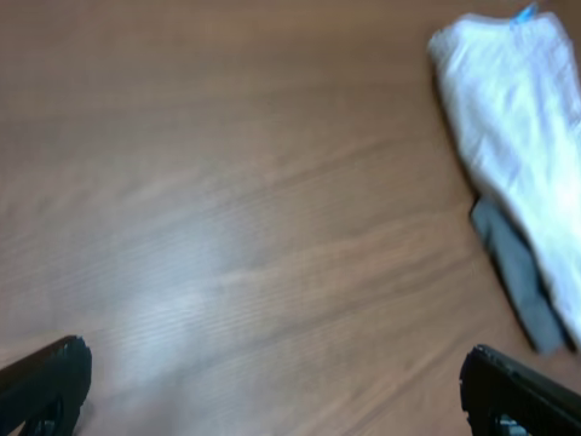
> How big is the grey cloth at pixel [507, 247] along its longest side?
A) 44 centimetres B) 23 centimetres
B) 23 centimetres
